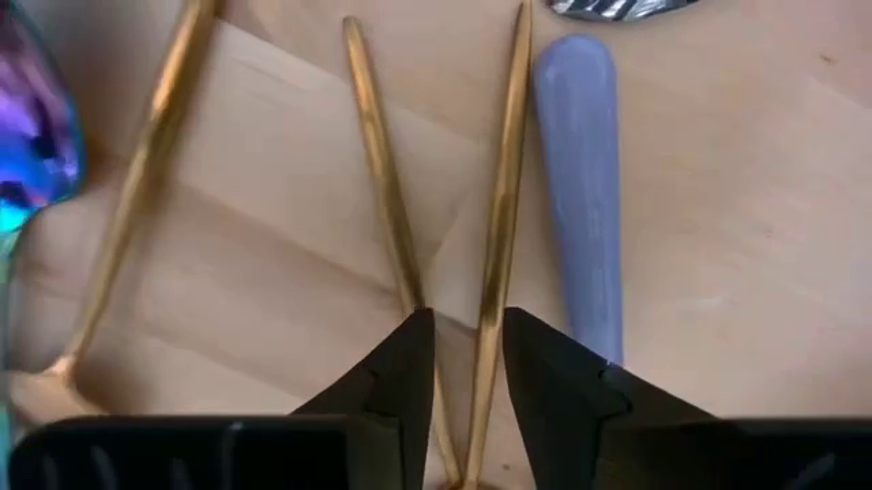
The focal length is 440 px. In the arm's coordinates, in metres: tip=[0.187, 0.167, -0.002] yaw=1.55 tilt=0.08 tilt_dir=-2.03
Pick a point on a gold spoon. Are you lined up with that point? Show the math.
Gold spoon: at (47, 399)
Spot straight below the gripper: (474, 304)
Offset right in the picture: about -0.126 m
Offset up in the picture: about -0.033 m
Picture right, in the arm's axes = (cos(yaw), sin(yaw)) = (cos(1.55), sin(1.55)) = (0.021, 1.000)
Picture up, in the arm's axes = (-sin(yaw), cos(yaw)) = (-1.000, 0.021)
Move = offset right * picture right + offset up * picture up = -0.126 * (0.021, 1.000) + (-0.033) * (-1.000, 0.021) = (0.030, -0.127) m
New position = tip + move = (0.187, 0.167) + (0.030, -0.127) = (0.217, 0.040) m
Length of the move = sqrt(0.030^2 + (-0.127)^2) = 0.130 m
Lined up (within 0.02 m)? 0.130 >= 0.02, so no
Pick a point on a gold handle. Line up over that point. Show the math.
Gold handle: at (379, 158)
Spot straight below the gripper: (474, 304)
Offset right in the picture: about -0.025 m
Offset up in the picture: about 0.037 m
Picture right, in the arm's axes = (cos(yaw), sin(yaw)) = (cos(1.55), sin(1.55)) = (0.021, 1.000)
Picture up, in the arm's axes = (-sin(yaw), cos(yaw)) = (-1.000, 0.021)
Move = offset right * picture right + offset up * picture up = -0.025 * (0.021, 1.000) + 0.037 * (-1.000, 0.021) = (-0.038, -0.024) m
New position = tip + move = (0.187, 0.167) + (-0.038, -0.024) = (0.149, 0.143) m
Length of the move = sqrt((-0.038)^2 + (-0.024)^2) = 0.045 m
Lined up before moving (within 0.02 m)? 0.045 >= 0.02, so no
